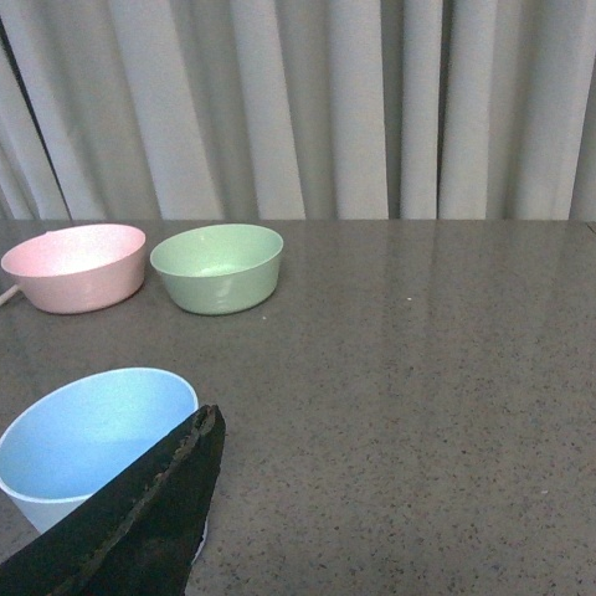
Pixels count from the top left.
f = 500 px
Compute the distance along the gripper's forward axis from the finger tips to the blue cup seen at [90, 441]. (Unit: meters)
Approx. 0.100 m.
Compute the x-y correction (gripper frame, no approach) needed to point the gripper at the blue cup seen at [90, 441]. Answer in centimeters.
To center the blue cup seen at [90, 441] on the tool axis, the gripper moves 14.7 cm to the left and 11.1 cm down.
